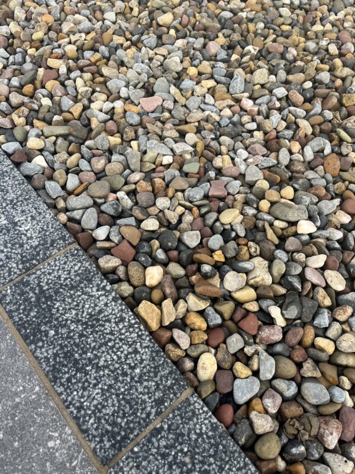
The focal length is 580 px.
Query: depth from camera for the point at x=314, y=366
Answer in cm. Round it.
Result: Roughly 66 cm.
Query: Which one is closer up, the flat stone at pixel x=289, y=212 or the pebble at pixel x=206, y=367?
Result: The pebble.
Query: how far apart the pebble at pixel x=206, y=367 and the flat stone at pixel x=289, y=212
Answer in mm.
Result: Roughly 248 mm.
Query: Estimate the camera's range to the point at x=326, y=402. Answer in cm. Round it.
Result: Roughly 64 cm.
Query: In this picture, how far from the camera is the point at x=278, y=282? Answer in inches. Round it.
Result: Roughly 29 in.
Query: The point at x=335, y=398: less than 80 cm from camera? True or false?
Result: True.
